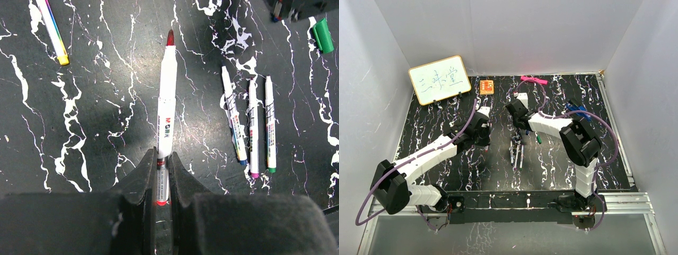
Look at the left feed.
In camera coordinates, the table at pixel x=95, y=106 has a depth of 23.8 cm.
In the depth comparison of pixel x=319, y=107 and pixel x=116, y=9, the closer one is pixel x=116, y=9.
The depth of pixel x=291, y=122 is 28.1 cm.
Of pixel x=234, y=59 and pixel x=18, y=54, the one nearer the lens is pixel x=18, y=54.
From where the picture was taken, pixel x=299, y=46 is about 26.4 cm away.
